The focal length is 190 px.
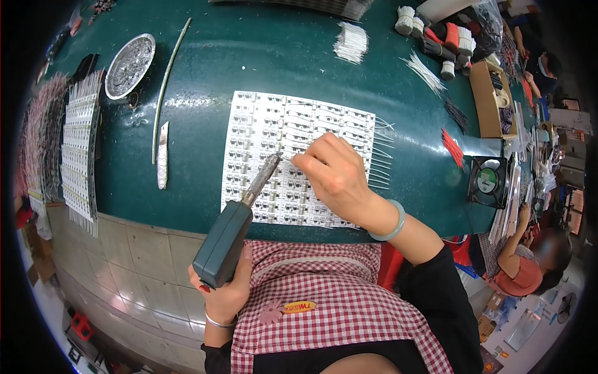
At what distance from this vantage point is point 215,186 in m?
0.268

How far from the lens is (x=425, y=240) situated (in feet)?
0.883

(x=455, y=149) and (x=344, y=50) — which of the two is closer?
(x=344, y=50)

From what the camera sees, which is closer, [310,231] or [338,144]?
[338,144]

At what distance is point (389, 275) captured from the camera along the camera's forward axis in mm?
639

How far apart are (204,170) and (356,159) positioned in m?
0.218

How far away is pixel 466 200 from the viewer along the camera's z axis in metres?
0.374

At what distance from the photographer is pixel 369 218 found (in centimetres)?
25.4

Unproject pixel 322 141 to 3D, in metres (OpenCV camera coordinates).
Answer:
(0.020, -0.057, 0.233)

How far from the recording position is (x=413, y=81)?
30.6cm

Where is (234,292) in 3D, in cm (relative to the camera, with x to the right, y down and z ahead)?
(-8.2, 12.0, 18.6)

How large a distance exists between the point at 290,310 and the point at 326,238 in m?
0.142

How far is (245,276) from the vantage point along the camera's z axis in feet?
0.651

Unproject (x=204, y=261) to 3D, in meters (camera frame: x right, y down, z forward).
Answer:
(-0.089, 0.064, 0.142)

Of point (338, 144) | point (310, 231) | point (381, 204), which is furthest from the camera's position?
point (310, 231)

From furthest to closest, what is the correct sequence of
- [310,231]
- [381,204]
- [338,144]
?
[310,231]
[381,204]
[338,144]

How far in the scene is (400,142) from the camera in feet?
1.031

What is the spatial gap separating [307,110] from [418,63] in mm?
284

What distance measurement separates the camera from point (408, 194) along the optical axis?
0.334 m

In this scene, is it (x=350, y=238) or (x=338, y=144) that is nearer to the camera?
(x=338, y=144)

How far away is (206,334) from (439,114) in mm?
662

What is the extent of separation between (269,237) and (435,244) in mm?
292

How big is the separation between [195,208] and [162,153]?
10.5 centimetres
